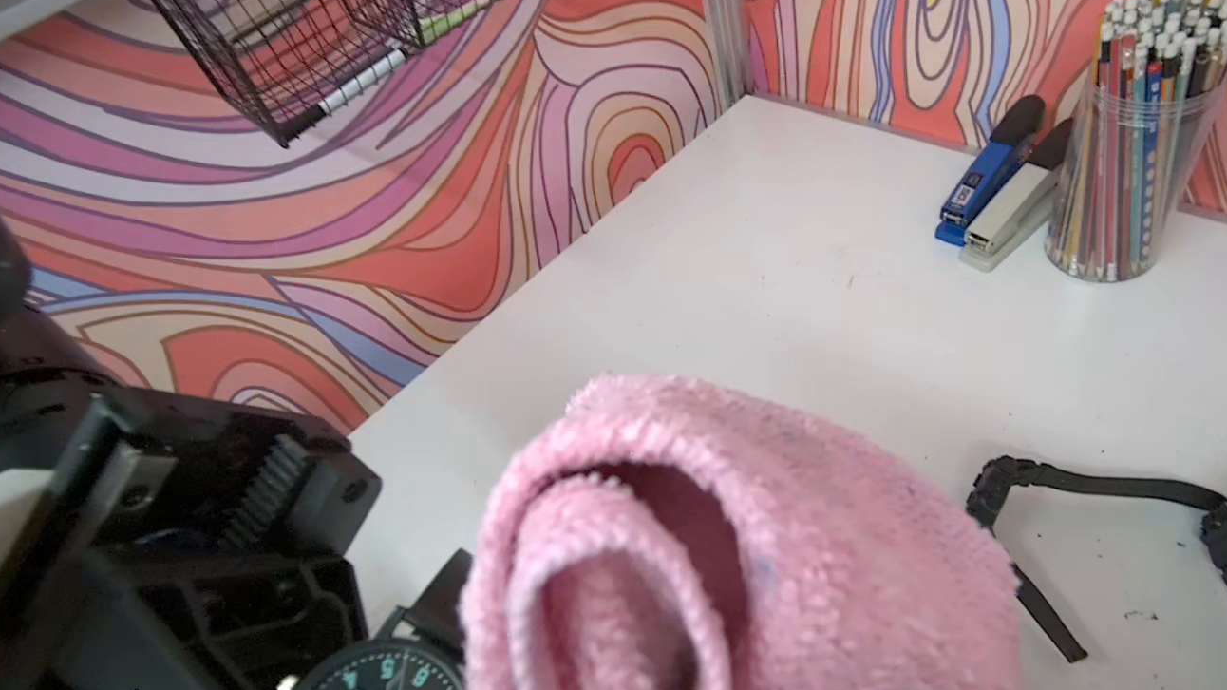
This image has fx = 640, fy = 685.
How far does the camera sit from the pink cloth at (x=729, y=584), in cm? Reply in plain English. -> The pink cloth at (x=729, y=584) lies at roughly 8.5 centimeters from the camera.
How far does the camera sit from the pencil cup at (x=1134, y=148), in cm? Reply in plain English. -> The pencil cup at (x=1134, y=148) lies at roughly 45.5 centimeters from the camera.
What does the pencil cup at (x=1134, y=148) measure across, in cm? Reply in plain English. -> The width of the pencil cup at (x=1134, y=148) is 8.7 centimeters.
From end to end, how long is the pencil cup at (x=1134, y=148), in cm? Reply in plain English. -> The physical length of the pencil cup at (x=1134, y=148) comes to roughly 14.1 centimeters.
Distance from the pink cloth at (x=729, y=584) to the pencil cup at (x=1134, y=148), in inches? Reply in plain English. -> The distance from the pencil cup at (x=1134, y=148) to the pink cloth at (x=729, y=584) is 20.5 inches.
